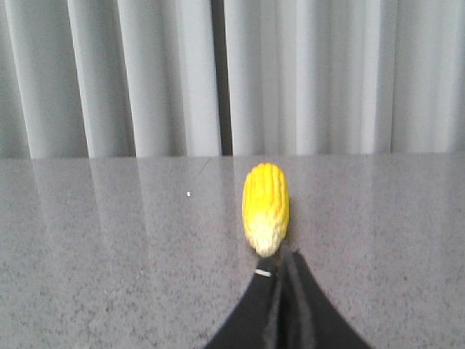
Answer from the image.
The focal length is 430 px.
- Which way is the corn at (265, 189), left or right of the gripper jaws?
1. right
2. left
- 2. left
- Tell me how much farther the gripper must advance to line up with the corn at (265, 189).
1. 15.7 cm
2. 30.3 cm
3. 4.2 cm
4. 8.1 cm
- 2. 30.3 cm
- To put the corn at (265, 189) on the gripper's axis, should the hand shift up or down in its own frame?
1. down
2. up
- 1. down
